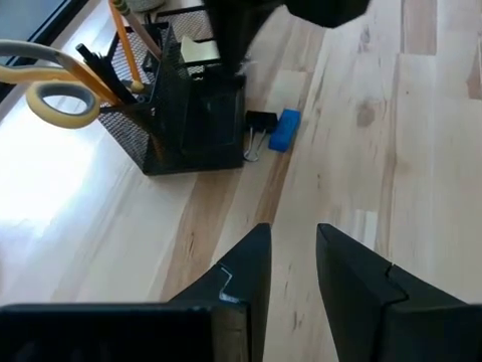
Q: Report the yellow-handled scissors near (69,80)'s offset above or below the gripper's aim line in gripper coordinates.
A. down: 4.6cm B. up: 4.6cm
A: B
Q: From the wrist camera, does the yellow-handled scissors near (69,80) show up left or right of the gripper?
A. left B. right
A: A
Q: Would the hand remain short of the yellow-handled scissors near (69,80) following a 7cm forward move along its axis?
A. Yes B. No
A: A
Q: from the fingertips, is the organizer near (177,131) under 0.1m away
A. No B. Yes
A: A
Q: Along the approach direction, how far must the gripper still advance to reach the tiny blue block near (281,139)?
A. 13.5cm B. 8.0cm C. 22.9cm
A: C
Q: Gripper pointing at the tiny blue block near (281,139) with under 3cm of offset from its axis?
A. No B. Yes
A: B
